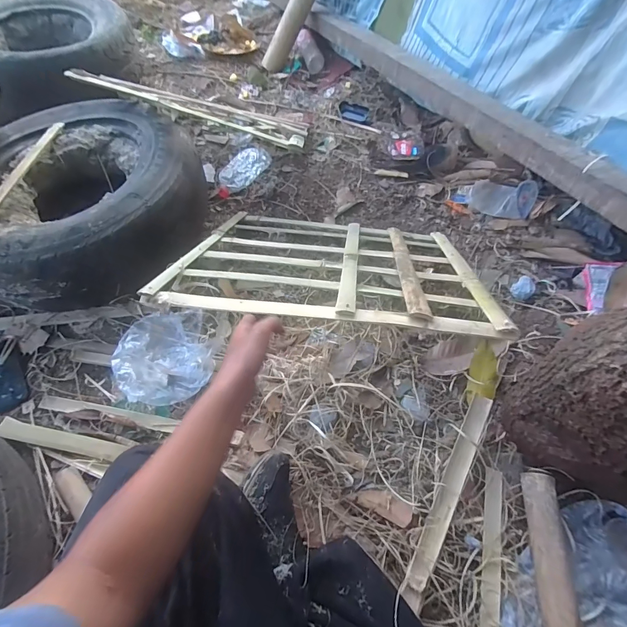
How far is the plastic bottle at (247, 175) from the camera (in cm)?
102.3
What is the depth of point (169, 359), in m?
0.67
